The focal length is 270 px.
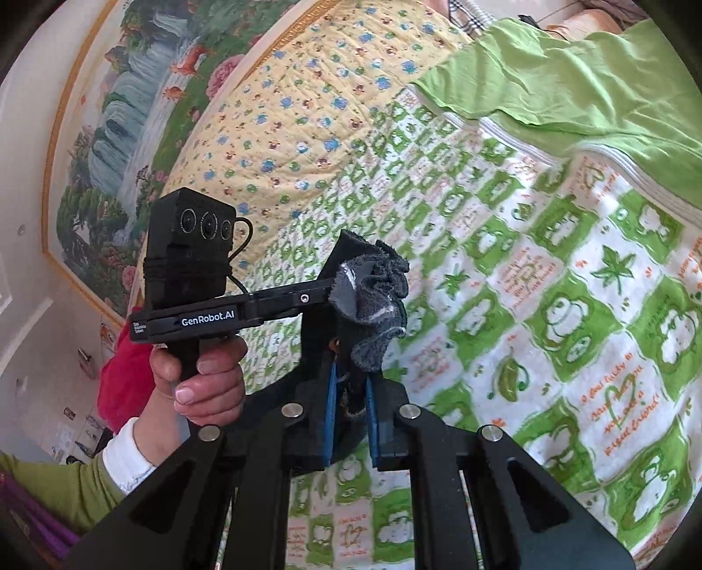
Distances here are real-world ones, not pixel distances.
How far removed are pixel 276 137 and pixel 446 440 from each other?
2.270 feet

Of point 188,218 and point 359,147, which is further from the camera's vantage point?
point 359,147

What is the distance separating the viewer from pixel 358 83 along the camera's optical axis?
0.51m

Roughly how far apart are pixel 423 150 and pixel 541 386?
410mm

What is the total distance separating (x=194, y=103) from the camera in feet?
2.20

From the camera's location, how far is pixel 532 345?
0.11 m

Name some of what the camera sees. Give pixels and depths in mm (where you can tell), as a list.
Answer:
- landscape painting (110,132)
- yellow patterned quilt (285,110): 554 mm
- pants (369,294)

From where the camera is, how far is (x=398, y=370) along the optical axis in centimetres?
19.1

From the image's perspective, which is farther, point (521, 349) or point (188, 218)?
point (188, 218)

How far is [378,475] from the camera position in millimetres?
139

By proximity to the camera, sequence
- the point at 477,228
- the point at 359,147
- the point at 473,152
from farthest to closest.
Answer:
the point at 359,147, the point at 473,152, the point at 477,228

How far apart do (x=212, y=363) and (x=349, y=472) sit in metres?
0.13

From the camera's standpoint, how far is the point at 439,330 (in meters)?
0.18

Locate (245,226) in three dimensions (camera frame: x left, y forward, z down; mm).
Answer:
(282, 686, -169)

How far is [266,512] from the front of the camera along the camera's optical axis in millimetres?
40

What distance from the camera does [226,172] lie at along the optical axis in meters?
0.61

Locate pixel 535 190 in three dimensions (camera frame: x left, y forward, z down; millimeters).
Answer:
(-151, 170, -80)

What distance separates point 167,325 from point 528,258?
234mm
